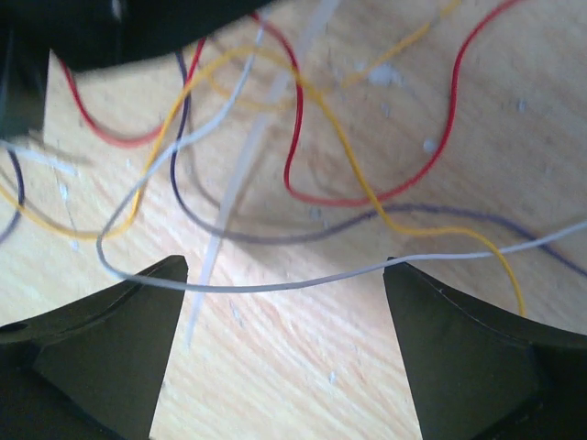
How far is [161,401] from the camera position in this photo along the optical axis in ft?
0.709

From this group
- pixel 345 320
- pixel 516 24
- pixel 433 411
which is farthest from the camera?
pixel 345 320

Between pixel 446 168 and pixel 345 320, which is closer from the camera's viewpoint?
pixel 446 168

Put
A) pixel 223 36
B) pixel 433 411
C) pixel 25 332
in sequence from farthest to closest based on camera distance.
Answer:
pixel 223 36 > pixel 433 411 > pixel 25 332

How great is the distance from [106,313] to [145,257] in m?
0.106

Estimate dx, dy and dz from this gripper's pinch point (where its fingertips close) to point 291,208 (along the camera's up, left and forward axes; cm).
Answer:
(2.4, -0.4, 1.6)

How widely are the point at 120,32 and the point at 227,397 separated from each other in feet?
0.626

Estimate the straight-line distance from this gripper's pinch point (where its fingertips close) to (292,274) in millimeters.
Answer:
26

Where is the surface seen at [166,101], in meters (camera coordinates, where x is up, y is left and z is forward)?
(0.055, 0.059, 0.163)

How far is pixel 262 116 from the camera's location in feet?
0.511

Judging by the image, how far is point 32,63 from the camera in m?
0.067

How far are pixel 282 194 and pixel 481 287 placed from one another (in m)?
0.096

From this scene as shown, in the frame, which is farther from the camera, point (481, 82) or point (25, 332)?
point (481, 82)

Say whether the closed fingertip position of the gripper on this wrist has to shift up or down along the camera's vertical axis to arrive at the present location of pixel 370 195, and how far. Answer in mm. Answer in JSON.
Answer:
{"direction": "up", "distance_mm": 29}

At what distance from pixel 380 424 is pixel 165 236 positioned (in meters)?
0.149

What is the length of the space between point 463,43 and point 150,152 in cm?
14.1

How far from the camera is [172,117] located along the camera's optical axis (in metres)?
0.164

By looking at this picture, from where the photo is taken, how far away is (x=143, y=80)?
16.2cm

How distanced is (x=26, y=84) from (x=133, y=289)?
5.9 centimetres

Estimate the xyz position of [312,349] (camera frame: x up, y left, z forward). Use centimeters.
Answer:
(-6.5, -0.8, 18.3)

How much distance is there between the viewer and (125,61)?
2.94 inches

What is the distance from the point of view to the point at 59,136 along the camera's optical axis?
7.08 inches

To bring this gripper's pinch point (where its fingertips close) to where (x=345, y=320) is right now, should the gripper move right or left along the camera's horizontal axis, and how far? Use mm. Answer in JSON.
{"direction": "right", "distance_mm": 30}

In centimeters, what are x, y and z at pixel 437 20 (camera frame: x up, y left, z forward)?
(7.5, -5.2, 13.2)

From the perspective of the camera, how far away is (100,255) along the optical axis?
0.640ft

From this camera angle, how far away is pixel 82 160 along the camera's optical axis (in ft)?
0.593

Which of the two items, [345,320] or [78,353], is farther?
[345,320]
